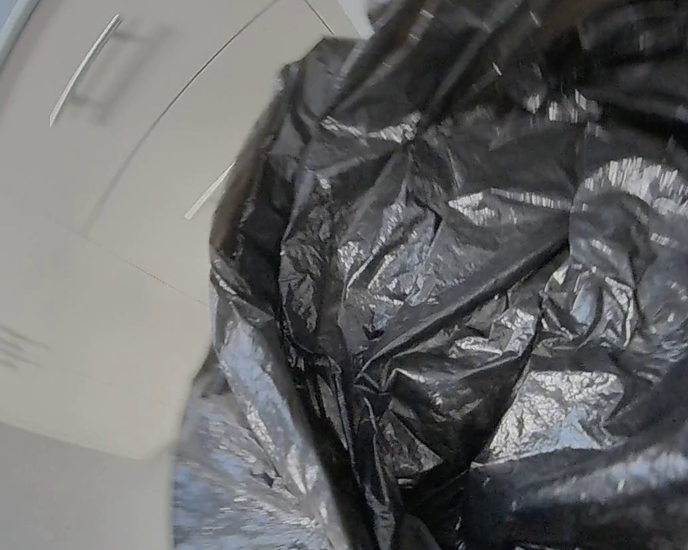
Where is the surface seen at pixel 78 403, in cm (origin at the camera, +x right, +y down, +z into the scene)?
(-71.4, 30.2, 73.9)

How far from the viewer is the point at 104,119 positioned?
0.39m

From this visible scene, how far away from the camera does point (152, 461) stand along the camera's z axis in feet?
3.35

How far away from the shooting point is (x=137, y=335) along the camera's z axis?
635 mm

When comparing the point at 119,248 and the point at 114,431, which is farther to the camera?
the point at 114,431

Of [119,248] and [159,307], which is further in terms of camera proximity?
[159,307]

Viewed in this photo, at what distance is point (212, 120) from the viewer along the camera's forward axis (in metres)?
0.42

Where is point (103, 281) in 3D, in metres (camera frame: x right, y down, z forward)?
(-0.421, -0.004, 0.541)

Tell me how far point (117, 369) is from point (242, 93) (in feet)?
2.11

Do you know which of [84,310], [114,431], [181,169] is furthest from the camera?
[114,431]

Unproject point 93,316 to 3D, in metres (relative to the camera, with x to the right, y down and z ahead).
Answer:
(-0.483, 0.060, 0.582)

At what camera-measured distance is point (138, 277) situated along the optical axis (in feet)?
1.81

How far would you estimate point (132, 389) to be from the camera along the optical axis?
742 mm

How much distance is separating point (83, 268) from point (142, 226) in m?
0.15

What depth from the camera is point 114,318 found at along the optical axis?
23.46 inches

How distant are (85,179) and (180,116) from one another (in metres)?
0.17

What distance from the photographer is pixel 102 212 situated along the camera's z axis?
0.46 meters

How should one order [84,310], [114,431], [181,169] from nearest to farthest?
[181,169] → [84,310] → [114,431]

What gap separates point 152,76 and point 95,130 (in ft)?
0.34

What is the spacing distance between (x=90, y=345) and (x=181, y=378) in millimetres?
220

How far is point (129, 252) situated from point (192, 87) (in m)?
0.28

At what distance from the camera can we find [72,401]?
726 millimetres
